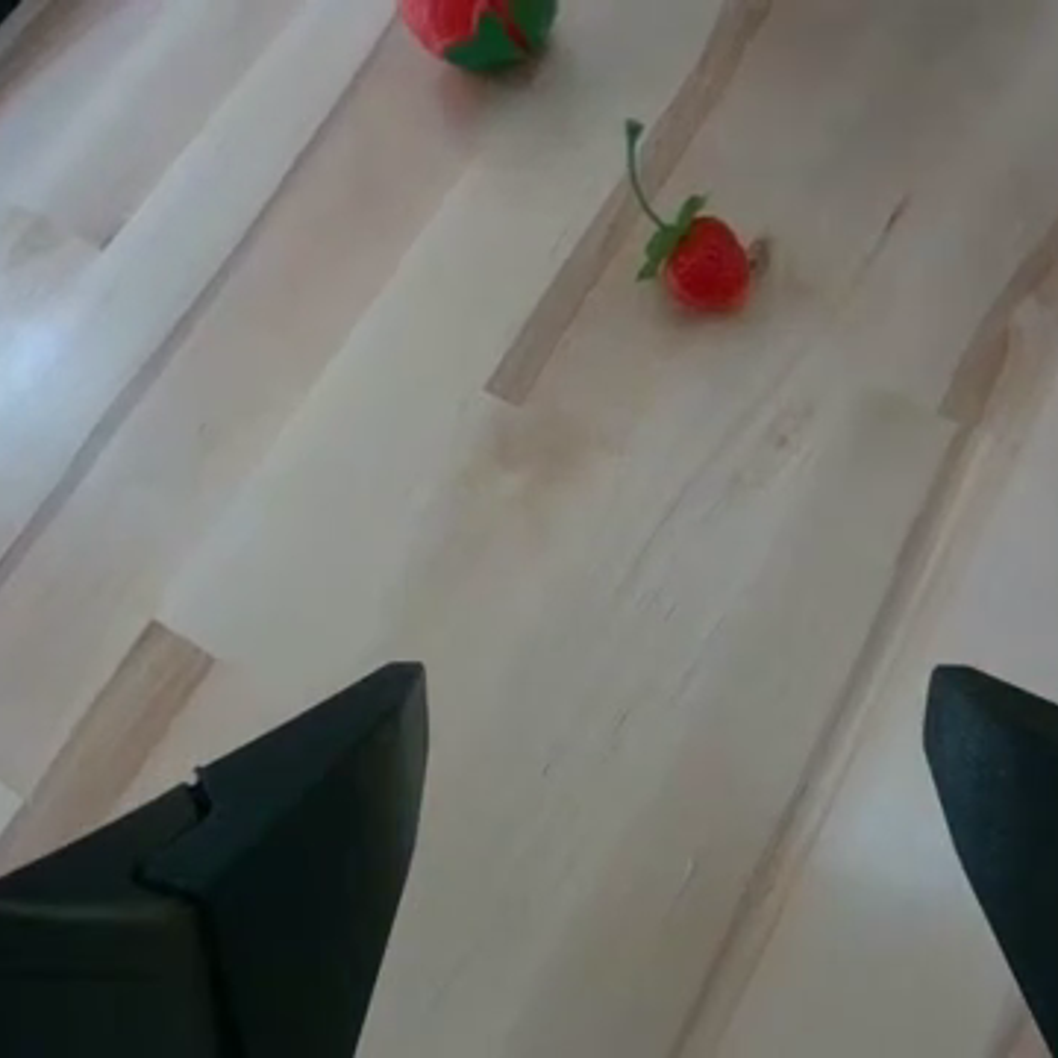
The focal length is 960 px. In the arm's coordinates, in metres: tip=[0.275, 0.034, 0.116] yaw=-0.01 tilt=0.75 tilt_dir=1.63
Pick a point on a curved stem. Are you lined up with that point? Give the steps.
Curved stem: at (633, 127)
Where the gripper would land if lowered straight down: (673, 823)
Offset right in the picture ≈ -0.005 m
Offset up in the picture ≈ 0.199 m
Picture right, in the arm's axes = (cos(yaw), sin(yaw)) = (cos(-0.01), sin(-0.01)) = (1.000, -0.010)
Picture up, in the arm's axes = (-sin(yaw), cos(yaw)) = (0.010, 1.000)
Move = offset right × picture right + offset up × picture up = -0.005 × (1.000, -0.010) + 0.199 × (0.010, 1.000) = (-0.003, 0.199) m
New position = tip + move = (0.275, 0.034) + (-0.003, 0.199) = (0.272, 0.233) m
Distance to move = √((-0.003)² + 0.199²) = 0.199 m
Lined up (within 0.02 m)? 0.199 ≥ 0.02, so no
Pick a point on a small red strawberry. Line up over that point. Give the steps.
Small red strawberry: at (692, 254)
Where the gripper would land if lowered straight down: (673, 823)
Offset right in the picture ≈ 0.010 m
Offset up in the picture ≈ 0.140 m
Picture right, in the arm's axes = (cos(yaw), sin(yaw)) = (cos(-0.01), sin(-0.01)) = (1.000, -0.010)
Picture up, in the arm's axes = (-sin(yaw), cos(yaw)) = (0.010, 1.000)
Move = offset right × picture right + offset up × picture up = 0.010 × (1.000, -0.010) + 0.140 × (0.010, 1.000) = (0.011, 0.140) m
New position = tip + move = (0.275, 0.034) + (0.011, 0.140) = (0.286, 0.174) m
Distance to move = √(0.011² + 0.140²) = 0.140 m
Already lined up (within 0.02 m)? 0.140 ≥ 0.02, so no
